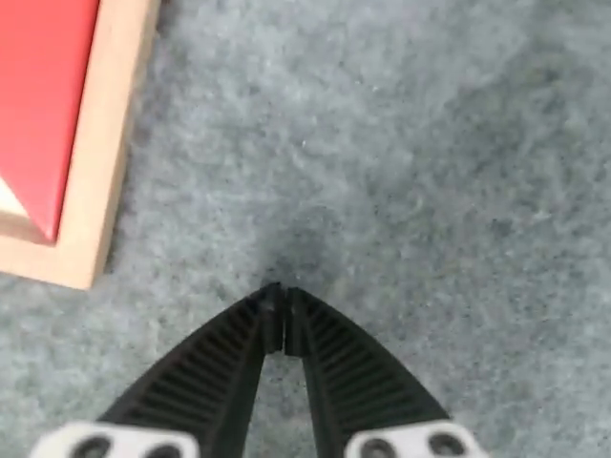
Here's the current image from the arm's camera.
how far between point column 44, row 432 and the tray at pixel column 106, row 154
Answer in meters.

0.085 meters.

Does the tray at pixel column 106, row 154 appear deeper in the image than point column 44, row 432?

No.

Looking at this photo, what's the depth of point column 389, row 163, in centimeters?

11.0 centimeters.

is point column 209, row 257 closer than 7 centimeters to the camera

No.

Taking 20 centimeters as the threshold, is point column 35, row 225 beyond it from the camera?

No.

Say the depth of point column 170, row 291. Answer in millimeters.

116 millimeters.

